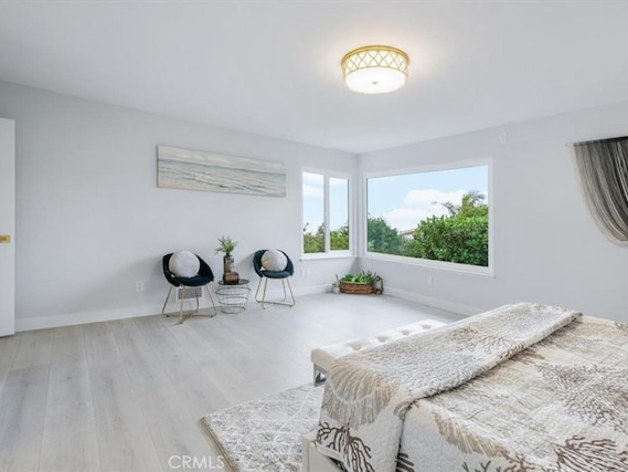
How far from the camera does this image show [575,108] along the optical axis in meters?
3.47

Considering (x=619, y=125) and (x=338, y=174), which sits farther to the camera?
(x=338, y=174)

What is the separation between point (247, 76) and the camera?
9.74 ft

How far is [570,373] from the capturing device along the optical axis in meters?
1.26

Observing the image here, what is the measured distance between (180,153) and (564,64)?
13.1 feet

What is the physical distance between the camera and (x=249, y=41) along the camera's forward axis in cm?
241

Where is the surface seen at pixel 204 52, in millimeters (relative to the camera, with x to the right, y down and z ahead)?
(-814, -1371, 2587)

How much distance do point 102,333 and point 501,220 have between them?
4627 mm

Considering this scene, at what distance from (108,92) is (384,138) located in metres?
3.41

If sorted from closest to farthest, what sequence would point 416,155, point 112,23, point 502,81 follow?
1. point 112,23
2. point 502,81
3. point 416,155

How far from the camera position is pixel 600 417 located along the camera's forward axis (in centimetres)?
97

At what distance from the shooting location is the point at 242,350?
307 centimetres

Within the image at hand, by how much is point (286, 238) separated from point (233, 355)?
99.5 inches

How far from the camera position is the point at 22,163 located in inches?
136

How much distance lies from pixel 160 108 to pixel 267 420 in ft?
11.4

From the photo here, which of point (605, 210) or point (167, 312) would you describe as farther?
point (167, 312)

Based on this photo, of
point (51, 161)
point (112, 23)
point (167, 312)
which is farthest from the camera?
point (167, 312)

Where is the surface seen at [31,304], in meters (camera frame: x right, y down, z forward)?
(-2.84, 0.69, 3.53)

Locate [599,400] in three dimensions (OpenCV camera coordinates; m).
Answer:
(0.90, 0.52, 1.06)

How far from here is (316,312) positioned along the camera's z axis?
4384 millimetres

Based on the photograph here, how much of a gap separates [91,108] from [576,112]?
5137mm

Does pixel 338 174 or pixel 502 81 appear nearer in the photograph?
pixel 502 81

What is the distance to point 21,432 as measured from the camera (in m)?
1.87
